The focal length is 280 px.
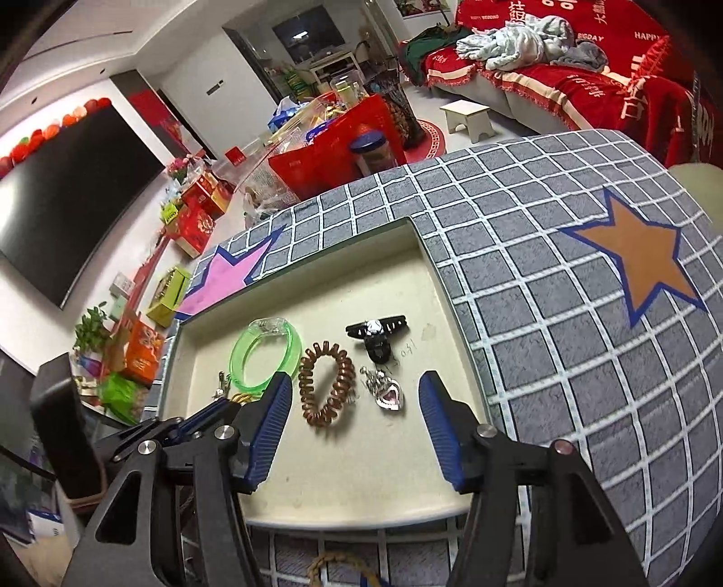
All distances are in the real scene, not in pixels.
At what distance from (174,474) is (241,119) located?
194.49 inches

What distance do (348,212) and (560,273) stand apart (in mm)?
246

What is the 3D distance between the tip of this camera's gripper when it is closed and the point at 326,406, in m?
0.05

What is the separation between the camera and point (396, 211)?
0.941 ft

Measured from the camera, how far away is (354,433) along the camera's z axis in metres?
0.17

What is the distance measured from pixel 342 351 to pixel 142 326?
1629 mm

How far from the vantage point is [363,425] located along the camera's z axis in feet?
0.56

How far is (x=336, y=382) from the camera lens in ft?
0.59

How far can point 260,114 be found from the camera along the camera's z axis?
3493 mm

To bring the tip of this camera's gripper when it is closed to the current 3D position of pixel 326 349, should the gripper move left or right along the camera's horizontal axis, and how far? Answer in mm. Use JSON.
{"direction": "left", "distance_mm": 20}

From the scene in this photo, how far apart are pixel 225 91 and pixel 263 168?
13.963 ft

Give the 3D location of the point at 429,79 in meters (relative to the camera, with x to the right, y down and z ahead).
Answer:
(0.611, -1.857, 1.619)

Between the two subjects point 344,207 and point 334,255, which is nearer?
point 334,255

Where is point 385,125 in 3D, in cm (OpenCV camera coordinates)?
(8.1, -47.8, 60.7)

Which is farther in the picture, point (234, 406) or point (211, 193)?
point (211, 193)

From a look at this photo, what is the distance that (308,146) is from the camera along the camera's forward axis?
1.831 ft

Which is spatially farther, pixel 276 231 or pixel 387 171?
pixel 276 231

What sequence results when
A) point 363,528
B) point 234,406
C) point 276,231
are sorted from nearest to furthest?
point 363,528 < point 234,406 < point 276,231

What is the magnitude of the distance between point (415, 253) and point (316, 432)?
0.16m

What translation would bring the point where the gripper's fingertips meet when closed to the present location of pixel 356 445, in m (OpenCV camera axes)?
(0.001, 0.052, 0.036)

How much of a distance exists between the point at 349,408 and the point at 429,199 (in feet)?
0.74

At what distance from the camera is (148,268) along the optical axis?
1.58 m

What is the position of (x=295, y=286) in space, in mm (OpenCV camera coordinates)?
(-55, -21, 257)

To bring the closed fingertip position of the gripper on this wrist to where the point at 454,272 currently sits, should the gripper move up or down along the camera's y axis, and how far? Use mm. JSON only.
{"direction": "up", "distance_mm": 65}

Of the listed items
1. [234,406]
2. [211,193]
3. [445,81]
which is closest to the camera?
[234,406]

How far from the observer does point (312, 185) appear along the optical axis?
650 mm

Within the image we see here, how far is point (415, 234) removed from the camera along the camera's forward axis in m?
0.22
